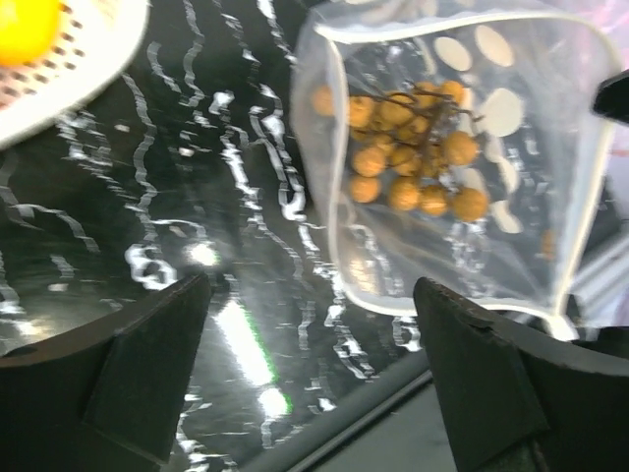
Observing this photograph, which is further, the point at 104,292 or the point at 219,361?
the point at 219,361

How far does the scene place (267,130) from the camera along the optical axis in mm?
336

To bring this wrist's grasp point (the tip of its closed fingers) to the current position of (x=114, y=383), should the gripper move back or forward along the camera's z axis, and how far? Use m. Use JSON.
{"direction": "back", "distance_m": 0.066}

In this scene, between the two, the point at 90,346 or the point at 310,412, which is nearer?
the point at 90,346

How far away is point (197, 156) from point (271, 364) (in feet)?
0.608

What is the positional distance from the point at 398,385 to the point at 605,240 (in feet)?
1.262

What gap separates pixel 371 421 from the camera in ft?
1.198

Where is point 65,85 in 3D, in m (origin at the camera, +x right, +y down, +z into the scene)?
(-0.133, -0.082, 0.201)

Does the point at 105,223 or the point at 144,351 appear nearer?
the point at 144,351

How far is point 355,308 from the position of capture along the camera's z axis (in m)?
0.363

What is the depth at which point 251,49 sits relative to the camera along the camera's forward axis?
0.333 metres

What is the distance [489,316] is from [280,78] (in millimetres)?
300

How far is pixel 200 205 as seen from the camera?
312 millimetres

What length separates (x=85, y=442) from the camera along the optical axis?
74mm

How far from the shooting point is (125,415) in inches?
3.46

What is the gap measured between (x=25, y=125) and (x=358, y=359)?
30.7 centimetres

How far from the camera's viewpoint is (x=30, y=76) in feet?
0.868

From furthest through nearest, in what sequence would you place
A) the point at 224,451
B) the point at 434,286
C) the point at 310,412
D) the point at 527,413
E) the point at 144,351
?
the point at 310,412, the point at 224,451, the point at 434,286, the point at 144,351, the point at 527,413

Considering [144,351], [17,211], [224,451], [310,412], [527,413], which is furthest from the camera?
[310,412]

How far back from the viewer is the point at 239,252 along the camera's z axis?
32.2cm

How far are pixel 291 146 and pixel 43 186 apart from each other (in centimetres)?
19.3

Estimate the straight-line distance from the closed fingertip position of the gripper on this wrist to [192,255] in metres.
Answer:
0.186

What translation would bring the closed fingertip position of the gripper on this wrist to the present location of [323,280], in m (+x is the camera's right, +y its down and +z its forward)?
(0.009, 0.018, 0.202)

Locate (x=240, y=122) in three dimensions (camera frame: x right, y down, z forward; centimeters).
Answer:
(-6.5, -10.0, 32.7)

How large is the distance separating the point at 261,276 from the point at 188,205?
8.5 centimetres

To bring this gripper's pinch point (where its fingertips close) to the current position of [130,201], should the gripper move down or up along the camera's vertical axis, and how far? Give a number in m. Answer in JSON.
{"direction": "up", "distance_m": 0.049}

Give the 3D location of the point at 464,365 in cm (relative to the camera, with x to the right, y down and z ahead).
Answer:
(4.0, 3.4, 10.3)
